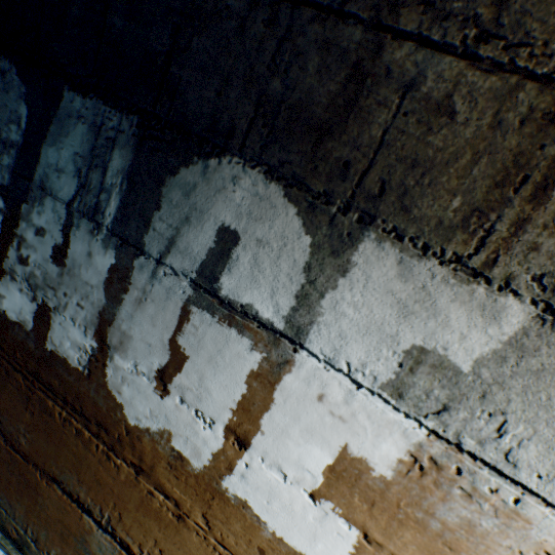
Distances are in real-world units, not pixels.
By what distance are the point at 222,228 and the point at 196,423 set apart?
1.84ft

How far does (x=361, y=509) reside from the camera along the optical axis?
2.57 feet

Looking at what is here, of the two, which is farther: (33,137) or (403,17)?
(33,137)

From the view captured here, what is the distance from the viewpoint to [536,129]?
0.62m

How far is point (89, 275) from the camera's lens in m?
1.00

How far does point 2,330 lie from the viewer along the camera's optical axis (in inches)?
46.0

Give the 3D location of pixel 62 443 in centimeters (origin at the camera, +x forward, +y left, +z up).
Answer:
(112, 77, -60)

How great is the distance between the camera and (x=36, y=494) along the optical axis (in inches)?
47.0

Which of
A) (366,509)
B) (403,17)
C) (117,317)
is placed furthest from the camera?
(117,317)

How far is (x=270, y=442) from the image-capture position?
2.78ft

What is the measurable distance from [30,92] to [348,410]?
1308mm

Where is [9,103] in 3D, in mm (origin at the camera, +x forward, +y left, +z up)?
(1051, 856, 554)

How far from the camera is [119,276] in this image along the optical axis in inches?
38.0

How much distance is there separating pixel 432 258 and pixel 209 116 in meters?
0.62

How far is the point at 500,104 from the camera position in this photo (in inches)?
24.8

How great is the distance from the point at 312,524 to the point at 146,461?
0.54 m

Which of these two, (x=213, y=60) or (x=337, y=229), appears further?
(x=213, y=60)

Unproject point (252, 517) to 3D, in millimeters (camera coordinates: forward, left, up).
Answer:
(885, 70, -677)

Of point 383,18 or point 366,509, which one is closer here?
point 383,18

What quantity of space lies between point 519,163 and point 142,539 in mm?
1457

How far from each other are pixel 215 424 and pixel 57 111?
1034mm

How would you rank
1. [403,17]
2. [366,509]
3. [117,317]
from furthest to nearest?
[117,317] > [366,509] > [403,17]

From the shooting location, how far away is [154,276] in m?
0.93
